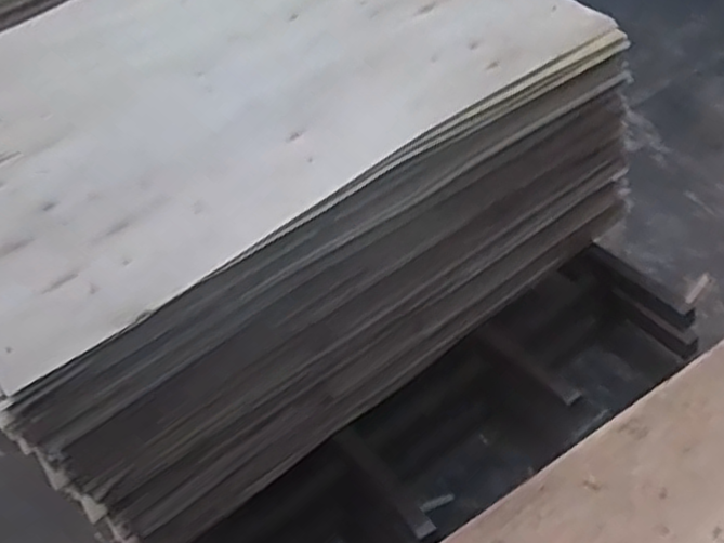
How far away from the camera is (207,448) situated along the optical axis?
1355mm

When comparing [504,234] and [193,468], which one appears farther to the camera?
[504,234]

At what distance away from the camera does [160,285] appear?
1273 mm

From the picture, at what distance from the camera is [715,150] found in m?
2.326

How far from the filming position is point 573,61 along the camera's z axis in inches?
56.89

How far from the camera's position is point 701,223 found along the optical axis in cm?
212.5

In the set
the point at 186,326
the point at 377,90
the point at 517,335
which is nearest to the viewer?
the point at 186,326

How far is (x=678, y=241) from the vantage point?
7.041ft

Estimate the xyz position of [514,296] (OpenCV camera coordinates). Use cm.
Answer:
(33.9, 5.6, 166.6)

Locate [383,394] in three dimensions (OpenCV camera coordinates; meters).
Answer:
(0.048, 0.251, 1.573)

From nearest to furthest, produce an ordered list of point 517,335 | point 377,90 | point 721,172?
1. point 377,90
2. point 517,335
3. point 721,172

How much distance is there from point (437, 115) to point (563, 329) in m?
0.663

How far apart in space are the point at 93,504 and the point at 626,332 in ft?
4.292

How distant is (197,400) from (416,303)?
0.449 metres

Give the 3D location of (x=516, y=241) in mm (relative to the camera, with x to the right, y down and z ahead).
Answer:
(328, -63, 1588)

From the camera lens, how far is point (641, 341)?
6.271 feet

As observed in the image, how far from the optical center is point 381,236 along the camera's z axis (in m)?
1.372

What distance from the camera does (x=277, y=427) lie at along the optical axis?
143.1cm

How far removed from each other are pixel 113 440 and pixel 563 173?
3.216 feet

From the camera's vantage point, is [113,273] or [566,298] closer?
[113,273]

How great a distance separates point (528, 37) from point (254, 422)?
0.939 metres

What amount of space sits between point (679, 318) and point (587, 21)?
2.179 feet

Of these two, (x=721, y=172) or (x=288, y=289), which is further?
(x=721, y=172)
